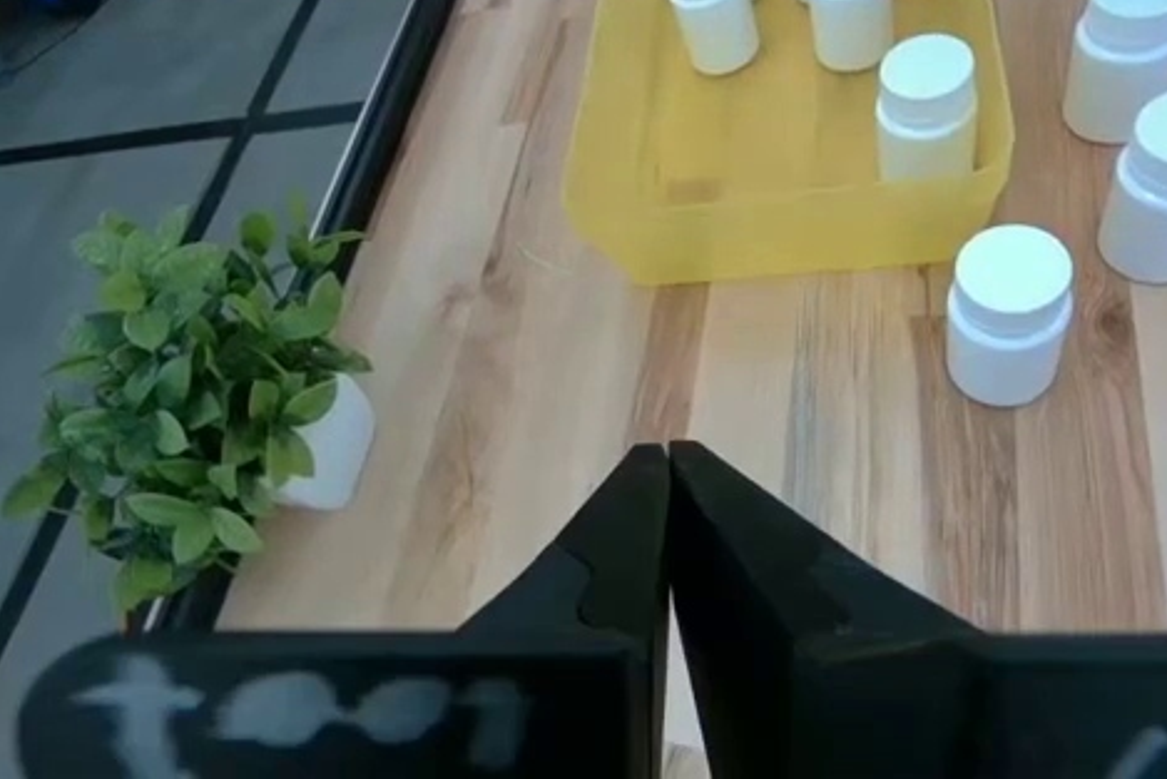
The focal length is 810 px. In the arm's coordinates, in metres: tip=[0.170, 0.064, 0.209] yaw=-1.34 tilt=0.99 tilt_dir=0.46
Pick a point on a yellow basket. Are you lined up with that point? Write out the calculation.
Yellow basket: at (685, 220)
Going straight down, the gripper lands at: (839, 729)
Offset right in the picture ≈ -0.027 m
Offset up in the picture ≈ 0.195 m
Picture right, in the arm's axes = (cos(yaw), sin(yaw)) = (cos(-1.34), sin(-1.34)) = (0.229, -0.973)
Picture up, in the arm's axes = (-sin(yaw), cos(yaw)) = (0.973, 0.229)
Move = offset right × picture right + offset up × picture up = -0.027 × (0.229, -0.973) + 0.195 × (0.973, 0.229) = (0.184, 0.071) m
New position = tip + move = (0.170, 0.064) + (0.184, 0.071) = (0.354, 0.135) m
Distance to move = √(0.184² + 0.071²) = 0.197 m
Lined up (within 0.02 m)? 0.197 ≥ 0.02, so no
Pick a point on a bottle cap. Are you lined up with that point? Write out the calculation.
Bottle cap: at (1138, 16)
Going straight down, the gripper lands at: (839, 729)
Offset right in the picture ≈ 0.156 m
Offset up in the picture ≈ 0.224 m
Picture right, in the arm's axes = (cos(yaw), sin(yaw)) = (cos(-1.34), sin(-1.34)) = (0.229, -0.973)
Picture up, in the arm's axes = (-sin(yaw), cos(yaw)) = (0.973, 0.229)
Move = offset right × picture right + offset up × picture up = 0.156 × (0.229, -0.973) + 0.224 × (0.973, 0.229) = (0.254, -0.100) m
New position = tip + move = (0.170, 0.064) + (0.254, -0.100) = (0.424, -0.036) m
Distance to move = √(0.254² + (-0.100)²) = 0.273 m
Lined up (within 0.02 m)? 0.273 ≥ 0.02, so no
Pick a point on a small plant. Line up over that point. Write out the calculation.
Small plant: at (205, 359)
Going straight down, the gripper lands at: (839, 729)
Offset right in the picture ≈ -0.213 m
Offset up in the picture ≈ 0.127 m
Picture right, in the arm's axes = (cos(yaw), sin(yaw)) = (cos(-1.34), sin(-1.34)) = (0.229, -0.973)
Picture up, in the arm's axes = (-sin(yaw), cos(yaw)) = (0.973, 0.229)
Move = offset right × picture right + offset up × picture up = -0.213 × (0.229, -0.973) + 0.127 × (0.973, 0.229) = (0.075, 0.236) m
New position = tip + move = (0.170, 0.064) + (0.075, 0.236) = (0.245, 0.300) m
Distance to move = √(0.075² + 0.236²) = 0.248 m
Lined up before moving (within 0.02 m)? 0.248 ≥ 0.02, so no
